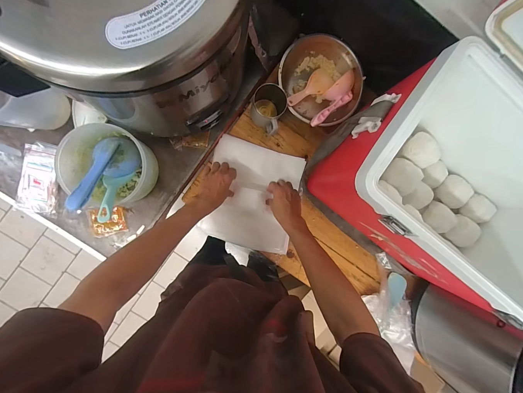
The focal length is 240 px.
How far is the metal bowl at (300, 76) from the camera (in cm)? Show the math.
Endpoints: (320, 33), (320, 126)
Physical size: about 25.4 cm
Size in the image = 126 - 33 = 93 px
Distance = focal length * physical size / size in the image = 240 * 25.4 / 93 = 65.5 cm
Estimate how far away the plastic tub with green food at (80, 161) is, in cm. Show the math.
Endpoints: (54, 165), (158, 165)
Physical size: about 23.2 cm
Size in the image = 158 - 54 = 104 px
Distance = focal length * physical size / size in the image = 240 * 23.2 / 104 = 53.5 cm
